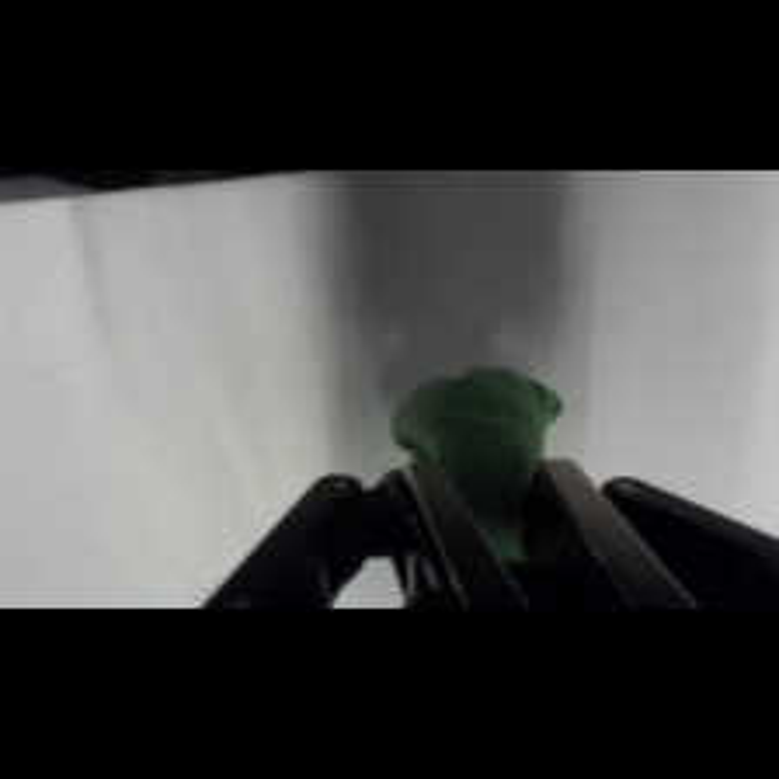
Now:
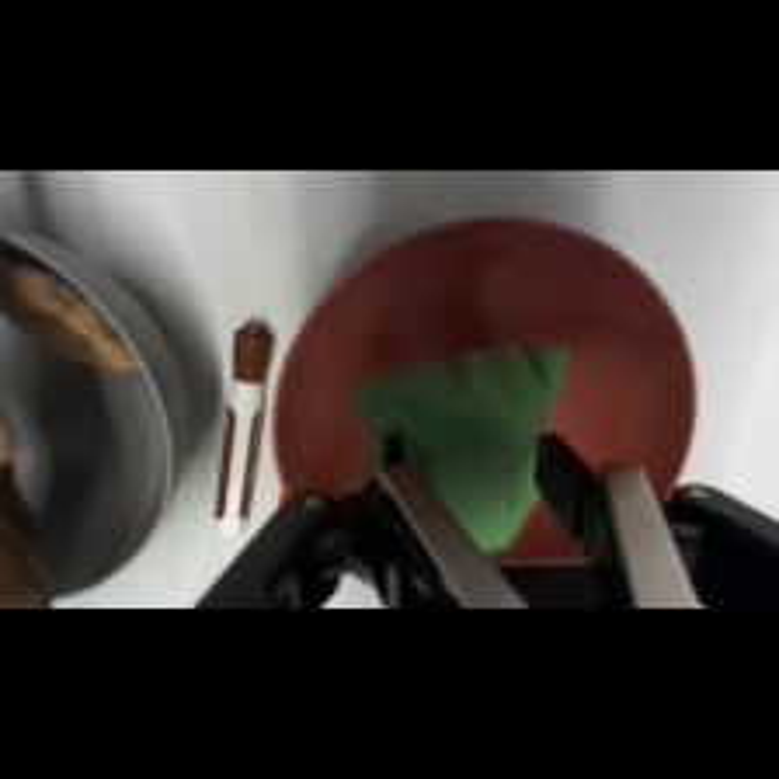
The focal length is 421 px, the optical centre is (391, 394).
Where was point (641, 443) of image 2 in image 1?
out of view
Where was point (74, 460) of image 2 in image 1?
out of view
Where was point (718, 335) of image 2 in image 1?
out of view
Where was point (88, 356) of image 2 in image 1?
out of view
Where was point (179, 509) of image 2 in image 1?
out of view
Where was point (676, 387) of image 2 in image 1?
out of view
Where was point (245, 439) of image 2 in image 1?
out of view
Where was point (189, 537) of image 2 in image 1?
out of view
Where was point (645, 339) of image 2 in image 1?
out of view
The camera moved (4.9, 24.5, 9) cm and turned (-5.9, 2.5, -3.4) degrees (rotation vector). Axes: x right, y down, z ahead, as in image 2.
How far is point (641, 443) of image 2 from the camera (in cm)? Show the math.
Same point in image 1: out of view, so can't triangulate
Depth by eye ~ 19.3 cm
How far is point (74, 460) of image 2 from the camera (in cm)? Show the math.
Same point in image 1: out of view, so can't triangulate
Depth by eye ~ 23.7 cm
